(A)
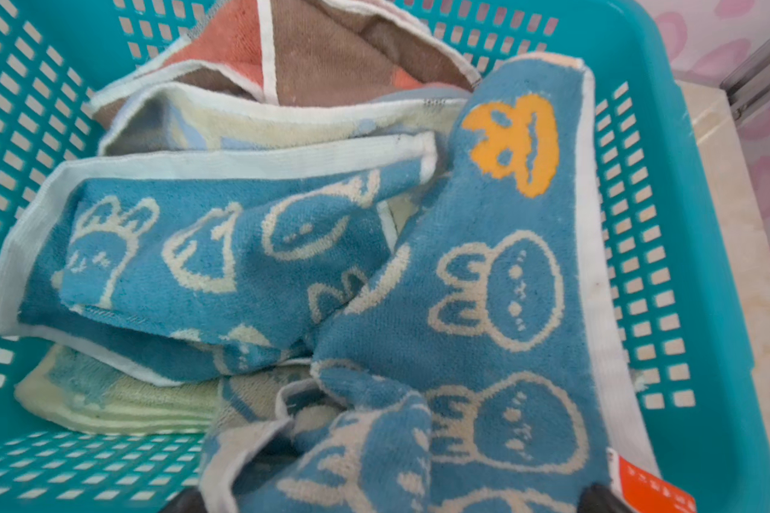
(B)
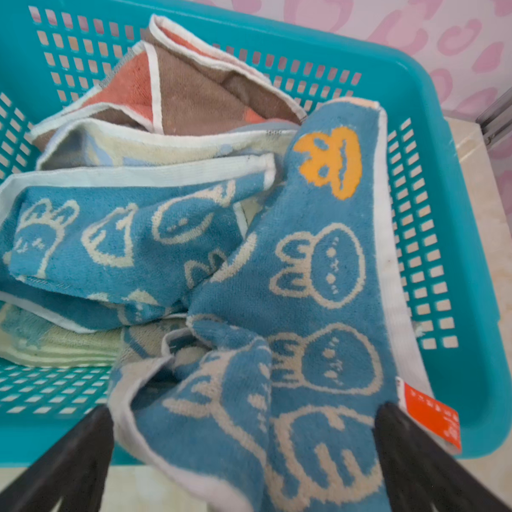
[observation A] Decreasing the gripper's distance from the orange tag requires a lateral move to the right.
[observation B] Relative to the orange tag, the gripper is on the left.
